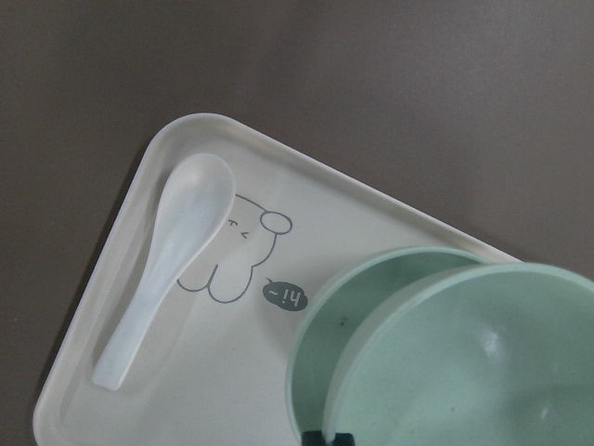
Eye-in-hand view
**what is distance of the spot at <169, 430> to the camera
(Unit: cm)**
26.0 cm

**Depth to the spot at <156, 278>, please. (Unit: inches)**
9.1 in

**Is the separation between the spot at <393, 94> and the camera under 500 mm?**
yes

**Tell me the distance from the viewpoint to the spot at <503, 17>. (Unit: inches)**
10.0 in

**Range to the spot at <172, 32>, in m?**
0.231 m

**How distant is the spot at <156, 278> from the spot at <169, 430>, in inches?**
3.9 in

